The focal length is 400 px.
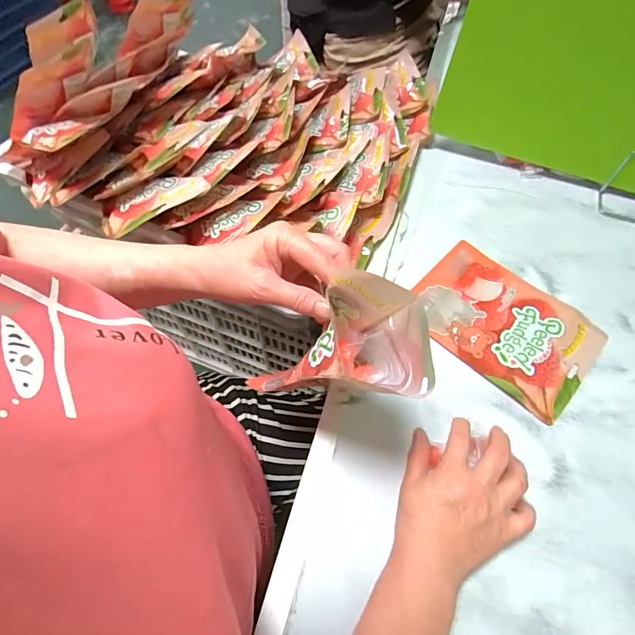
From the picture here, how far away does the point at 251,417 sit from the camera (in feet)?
1.719

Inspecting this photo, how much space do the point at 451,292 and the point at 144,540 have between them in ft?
1.460

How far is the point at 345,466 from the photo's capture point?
0.429 meters

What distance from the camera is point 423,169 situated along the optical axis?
0.655 metres

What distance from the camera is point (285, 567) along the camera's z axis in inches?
15.03

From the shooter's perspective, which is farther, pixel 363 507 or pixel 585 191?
pixel 585 191

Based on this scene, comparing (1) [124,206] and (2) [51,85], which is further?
(2) [51,85]

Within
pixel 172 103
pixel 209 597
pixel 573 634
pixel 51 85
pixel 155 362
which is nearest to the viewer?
pixel 209 597

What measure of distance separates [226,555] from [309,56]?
33.77 inches

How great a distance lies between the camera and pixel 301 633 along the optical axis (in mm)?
348

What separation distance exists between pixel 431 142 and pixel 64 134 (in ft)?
1.801

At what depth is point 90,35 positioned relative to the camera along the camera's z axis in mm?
692

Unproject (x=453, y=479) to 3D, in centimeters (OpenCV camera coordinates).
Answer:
(12.2, 14.5, 36.4)

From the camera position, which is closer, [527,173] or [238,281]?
[238,281]

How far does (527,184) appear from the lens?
631 millimetres

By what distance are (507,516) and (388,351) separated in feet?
0.627

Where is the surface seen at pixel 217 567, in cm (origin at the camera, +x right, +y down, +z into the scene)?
(-6.1, 15.2, 24.6)

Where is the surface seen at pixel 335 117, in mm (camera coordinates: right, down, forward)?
(31, -349, 705)

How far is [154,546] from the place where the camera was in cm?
20.0

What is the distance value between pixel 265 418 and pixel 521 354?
12.85 inches

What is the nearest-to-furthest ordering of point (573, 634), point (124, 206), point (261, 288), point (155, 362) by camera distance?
point (155, 362)
point (261, 288)
point (573, 634)
point (124, 206)

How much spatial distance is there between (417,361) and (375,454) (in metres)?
0.170

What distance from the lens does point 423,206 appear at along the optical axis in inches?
23.90
